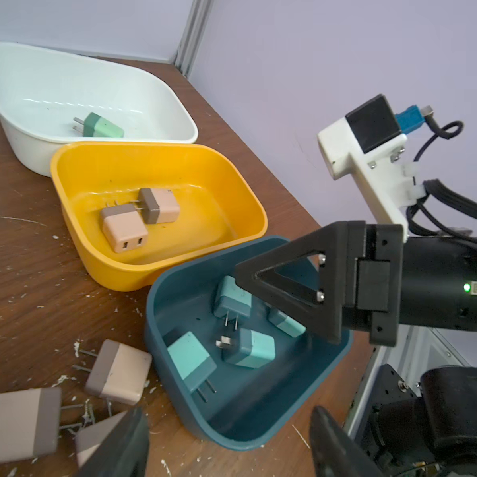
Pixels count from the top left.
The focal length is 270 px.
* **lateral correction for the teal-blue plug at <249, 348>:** Right: 1.0 inches.
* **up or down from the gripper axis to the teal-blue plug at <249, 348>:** Down.
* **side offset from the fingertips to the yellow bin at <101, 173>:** Left: 6.0 inches.
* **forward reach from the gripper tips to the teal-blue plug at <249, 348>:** 5.7 inches.
